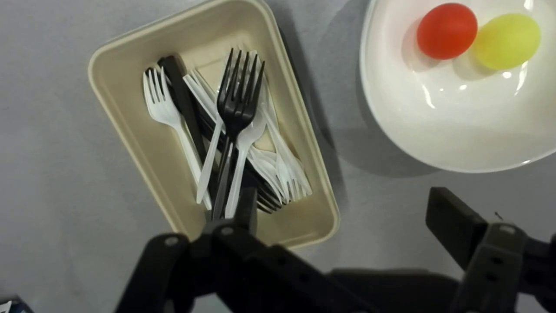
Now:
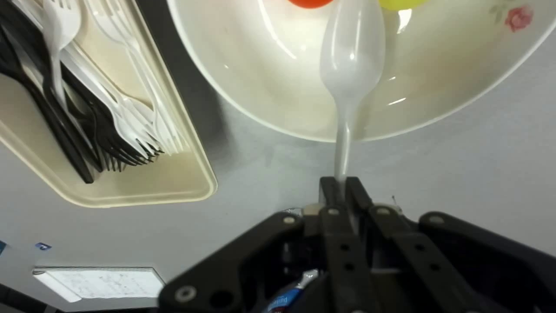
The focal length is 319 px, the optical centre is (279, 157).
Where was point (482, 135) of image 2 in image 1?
out of view
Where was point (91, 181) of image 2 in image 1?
hidden
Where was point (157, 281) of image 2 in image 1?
out of view
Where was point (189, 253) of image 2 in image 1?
out of view
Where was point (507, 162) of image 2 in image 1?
out of view
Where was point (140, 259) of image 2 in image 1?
out of view
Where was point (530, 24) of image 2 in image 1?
out of view
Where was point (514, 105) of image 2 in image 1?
out of view
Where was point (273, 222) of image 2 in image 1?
on the gripper
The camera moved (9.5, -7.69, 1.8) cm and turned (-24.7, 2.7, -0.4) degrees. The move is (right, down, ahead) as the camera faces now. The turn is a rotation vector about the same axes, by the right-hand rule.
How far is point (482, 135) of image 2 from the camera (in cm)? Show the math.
In image 1: out of view, so can't triangulate
Depth by eye ≈ 29.8 cm
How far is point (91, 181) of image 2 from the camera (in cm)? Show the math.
In image 1: hidden, so can't triangulate
Depth by eye ≈ 30.5 cm
